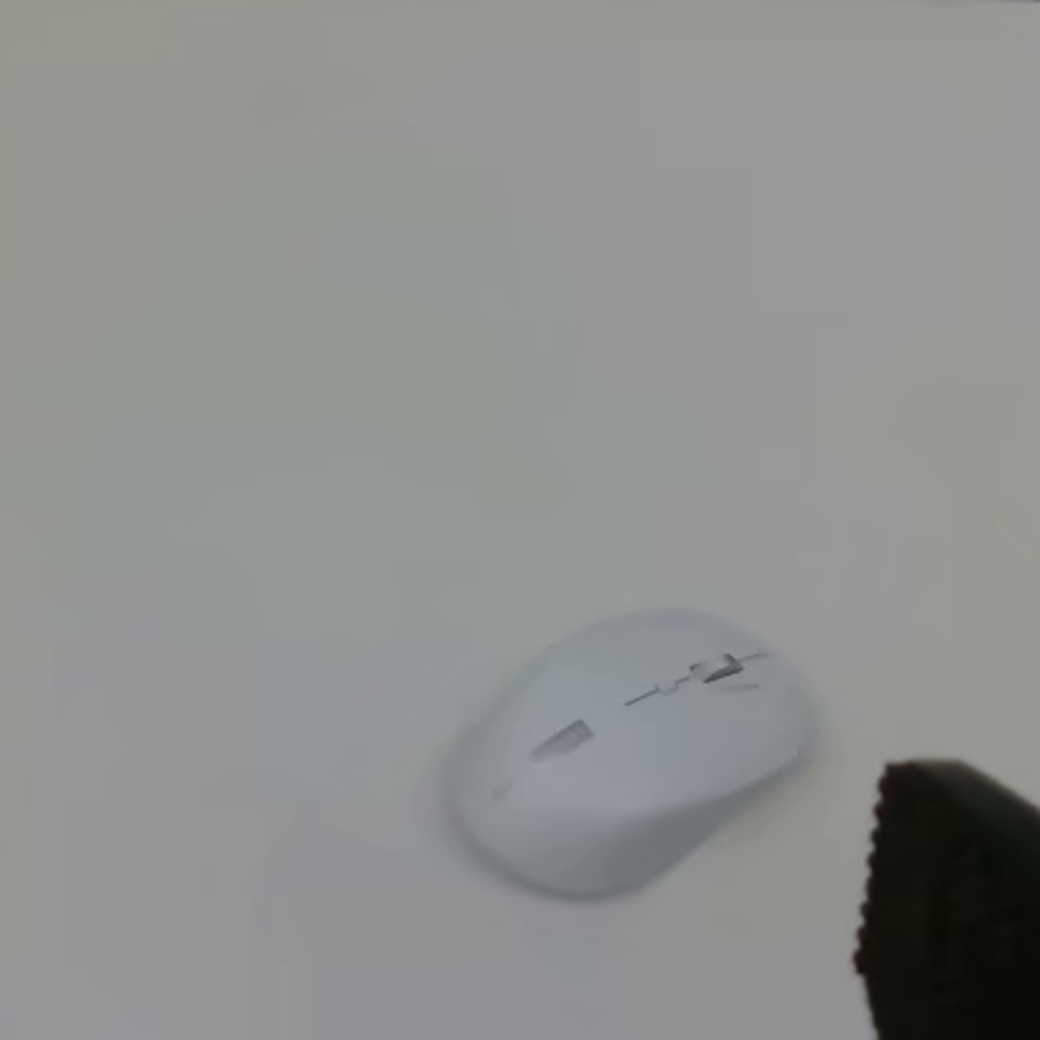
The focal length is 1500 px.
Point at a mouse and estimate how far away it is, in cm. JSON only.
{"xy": [632, 751], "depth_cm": 39.8}
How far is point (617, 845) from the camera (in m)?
0.384
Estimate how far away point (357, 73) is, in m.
0.593
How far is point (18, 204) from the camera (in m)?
0.543
